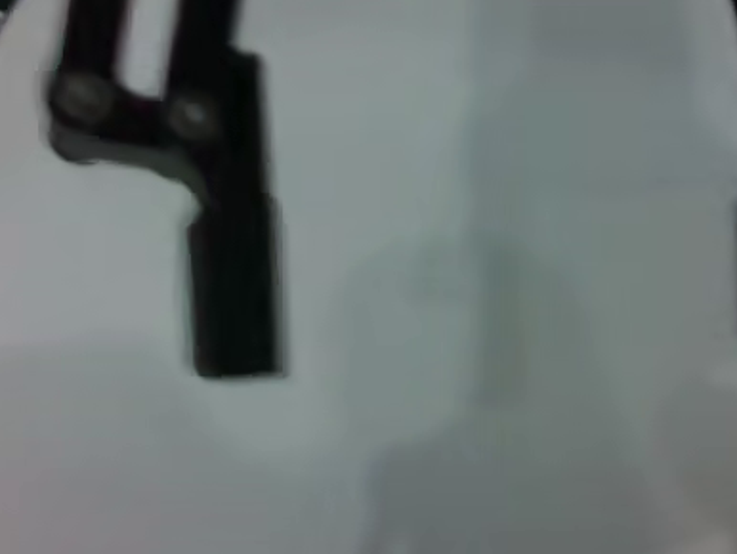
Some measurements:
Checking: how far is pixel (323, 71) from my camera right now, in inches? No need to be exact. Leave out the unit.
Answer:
14
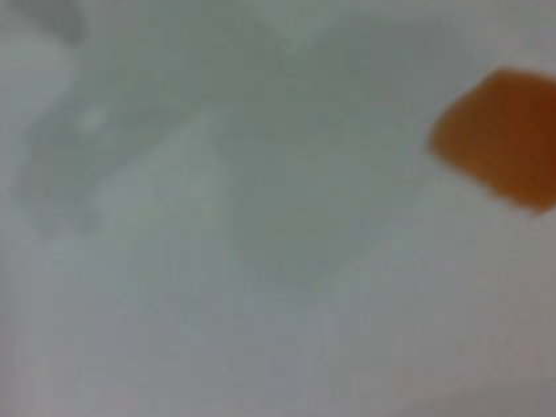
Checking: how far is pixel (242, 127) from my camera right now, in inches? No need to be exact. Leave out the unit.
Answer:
11
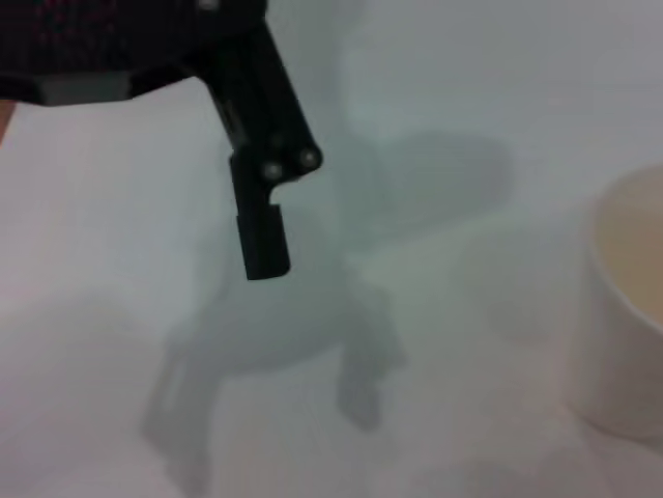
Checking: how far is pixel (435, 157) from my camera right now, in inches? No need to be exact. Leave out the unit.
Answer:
13
